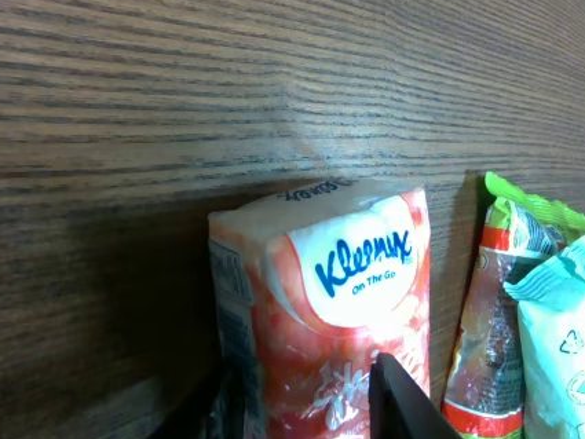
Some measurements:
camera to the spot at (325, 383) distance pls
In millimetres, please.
approximately 86 millimetres
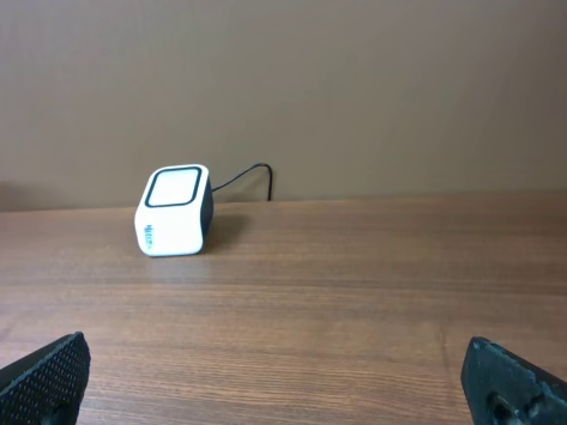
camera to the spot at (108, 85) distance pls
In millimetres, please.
approximately 599 millimetres
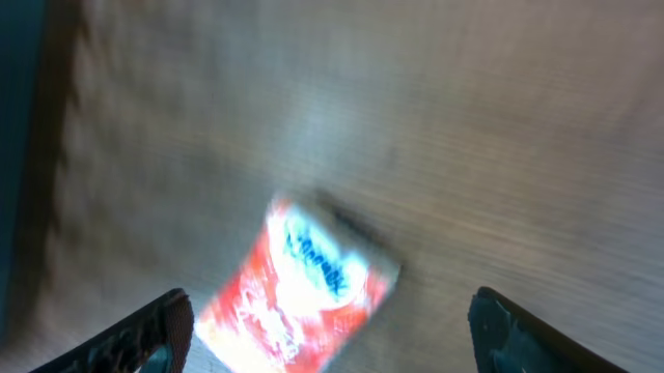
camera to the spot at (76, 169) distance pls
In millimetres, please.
approximately 185 millimetres
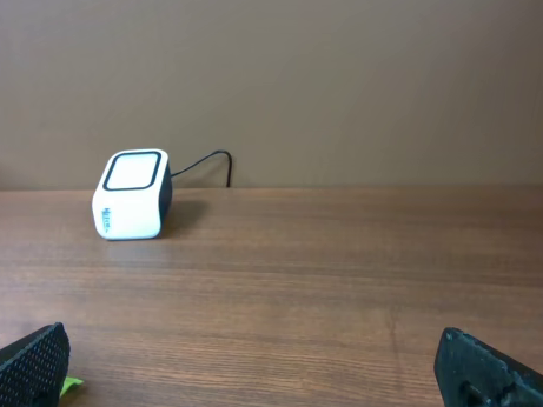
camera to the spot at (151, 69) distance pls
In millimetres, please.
approximately 565 millimetres
